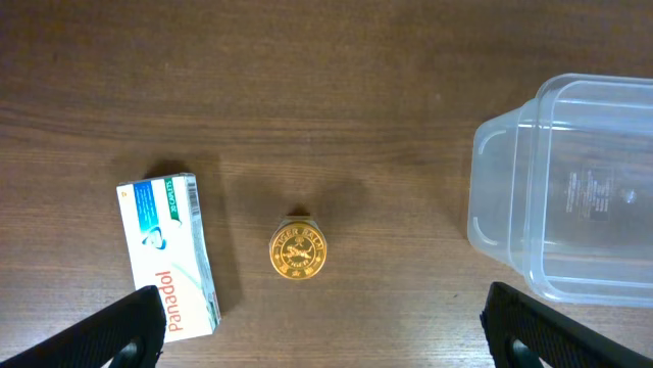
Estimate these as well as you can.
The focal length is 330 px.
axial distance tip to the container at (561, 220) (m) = 0.180
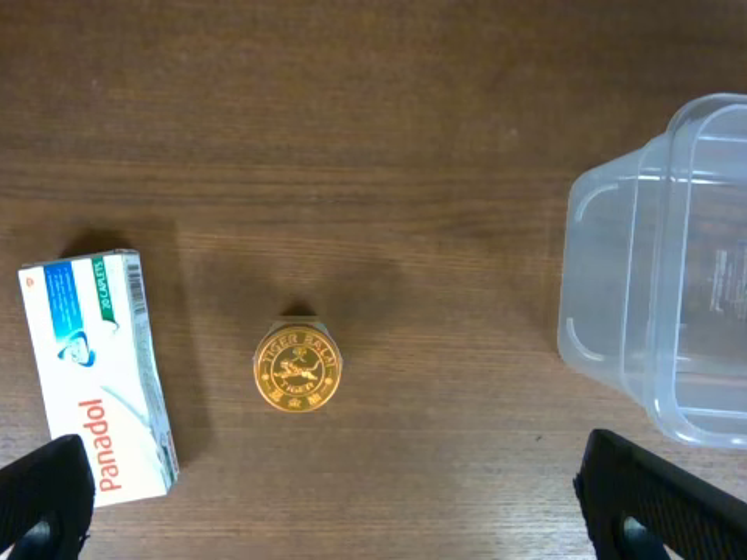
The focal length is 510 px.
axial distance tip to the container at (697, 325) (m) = 0.180
